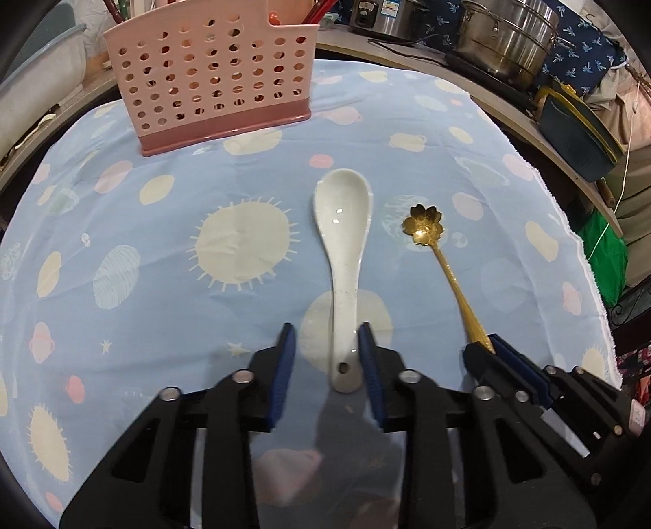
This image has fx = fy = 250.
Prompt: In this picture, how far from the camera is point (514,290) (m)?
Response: 0.144

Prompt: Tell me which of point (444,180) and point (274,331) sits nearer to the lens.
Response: point (274,331)

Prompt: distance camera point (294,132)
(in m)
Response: 0.210

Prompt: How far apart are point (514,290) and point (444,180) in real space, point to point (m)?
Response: 0.110

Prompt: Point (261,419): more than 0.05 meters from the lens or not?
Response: yes

